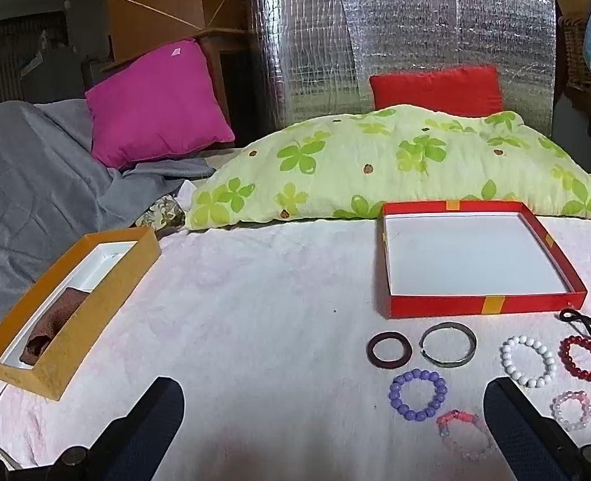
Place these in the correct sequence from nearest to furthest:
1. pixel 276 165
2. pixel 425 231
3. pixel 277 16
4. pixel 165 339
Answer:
pixel 165 339, pixel 425 231, pixel 276 165, pixel 277 16

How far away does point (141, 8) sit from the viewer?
897 mm

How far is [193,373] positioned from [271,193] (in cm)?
37.7

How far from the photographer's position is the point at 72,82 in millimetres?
3391

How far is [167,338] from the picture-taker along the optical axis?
43.4cm

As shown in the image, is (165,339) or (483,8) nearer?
(165,339)

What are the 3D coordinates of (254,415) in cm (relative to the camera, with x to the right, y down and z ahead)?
(-4.3, 16.9, 31.3)

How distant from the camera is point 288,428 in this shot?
0.295 meters

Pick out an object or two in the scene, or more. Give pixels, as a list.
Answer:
- orange box (70, 303)

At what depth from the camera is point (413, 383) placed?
0.311 metres

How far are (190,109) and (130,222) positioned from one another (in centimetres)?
35.1

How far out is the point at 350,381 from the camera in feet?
1.081

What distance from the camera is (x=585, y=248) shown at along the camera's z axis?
449 millimetres

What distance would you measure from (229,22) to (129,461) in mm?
1255

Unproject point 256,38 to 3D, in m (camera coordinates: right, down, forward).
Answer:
(-0.152, -0.703, 1.078)

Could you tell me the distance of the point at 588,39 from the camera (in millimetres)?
491

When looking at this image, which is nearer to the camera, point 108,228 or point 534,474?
point 534,474

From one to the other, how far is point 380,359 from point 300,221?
1.213 feet
